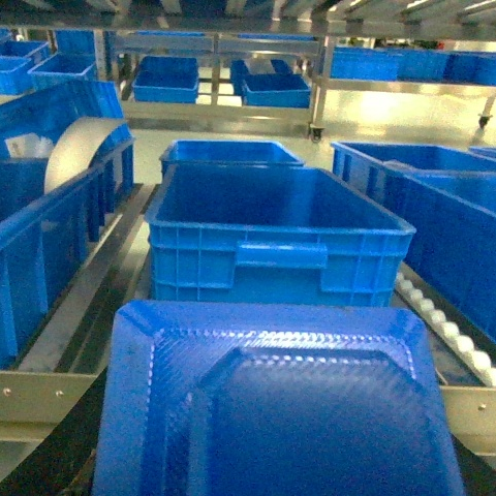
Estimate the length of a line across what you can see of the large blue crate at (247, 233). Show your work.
Real size ≈ 30.2 cm
Edges: (150, 231), (410, 238)
Apparent size = √((410 - 150)² + (238 - 231)²) = 260 px
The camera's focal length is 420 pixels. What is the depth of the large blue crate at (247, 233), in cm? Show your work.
Distance = focal length × real size / apparent size = 420 × 30.2 / 260 = 48.8 cm
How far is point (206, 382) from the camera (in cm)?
7.5
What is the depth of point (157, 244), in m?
0.488
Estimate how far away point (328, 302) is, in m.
0.523
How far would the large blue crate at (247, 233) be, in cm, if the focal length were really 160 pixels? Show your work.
Distance = focal length × real size / apparent size = 160 × 30.2 / 260 = 18.6 cm
